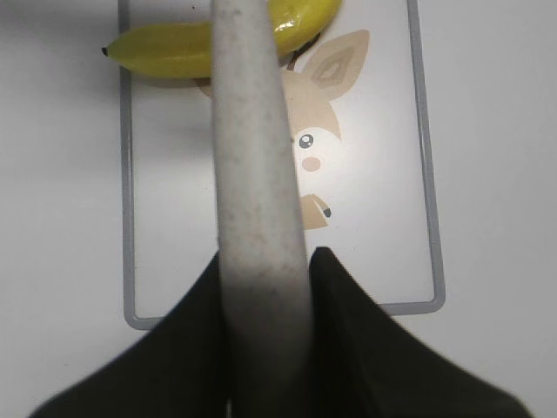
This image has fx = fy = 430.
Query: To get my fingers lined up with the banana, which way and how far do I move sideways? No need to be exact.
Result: 7 cm left.
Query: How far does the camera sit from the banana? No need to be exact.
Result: 29 cm.
